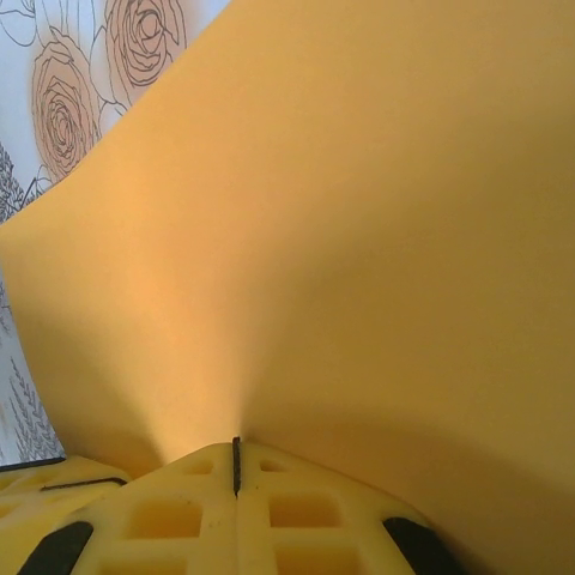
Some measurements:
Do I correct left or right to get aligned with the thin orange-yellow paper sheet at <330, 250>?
right
